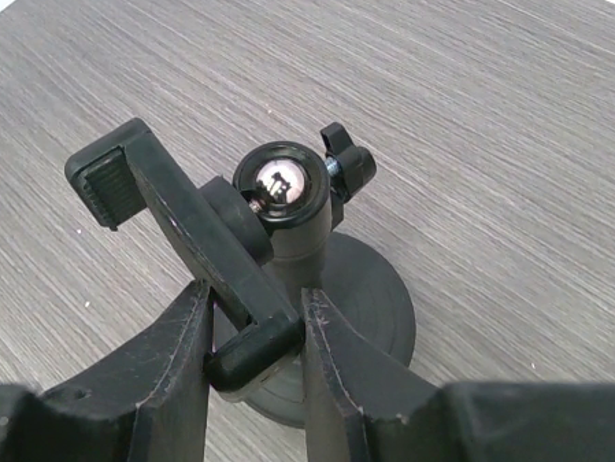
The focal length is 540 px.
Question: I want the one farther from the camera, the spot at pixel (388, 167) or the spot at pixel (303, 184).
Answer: The spot at pixel (388, 167) is more distant.

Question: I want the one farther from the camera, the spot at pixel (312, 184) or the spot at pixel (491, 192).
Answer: The spot at pixel (491, 192) is more distant.

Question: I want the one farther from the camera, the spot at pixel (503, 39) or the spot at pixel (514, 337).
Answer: The spot at pixel (503, 39) is more distant.

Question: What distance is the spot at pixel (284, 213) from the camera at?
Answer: It's 13.8 cm away.

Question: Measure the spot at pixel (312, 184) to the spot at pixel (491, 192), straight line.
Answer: That's roughly 24.0 cm.

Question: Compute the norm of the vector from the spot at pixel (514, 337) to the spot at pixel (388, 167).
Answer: Close to 13.2 cm.

